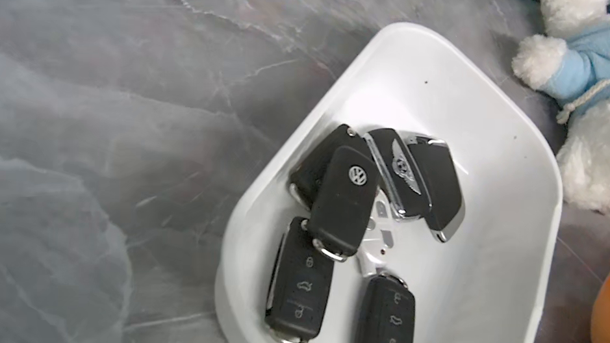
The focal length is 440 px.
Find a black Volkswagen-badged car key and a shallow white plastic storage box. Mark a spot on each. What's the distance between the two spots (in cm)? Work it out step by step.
Black Volkswagen-badged car key: pixel (386, 319), depth ≈ 25.7 cm
Shallow white plastic storage box: pixel (499, 241), depth ≈ 31.0 cm
Difference across the image ≈ 9.8 cm
Depth difference = 31.0 − 25.7 = 5.3 cm
Distance = √(difference across the image² + depth difference²) = √(9.8² + 5.3²) = 11.1 cm
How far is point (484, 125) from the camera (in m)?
0.329
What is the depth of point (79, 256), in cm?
21.9
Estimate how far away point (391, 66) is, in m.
0.311
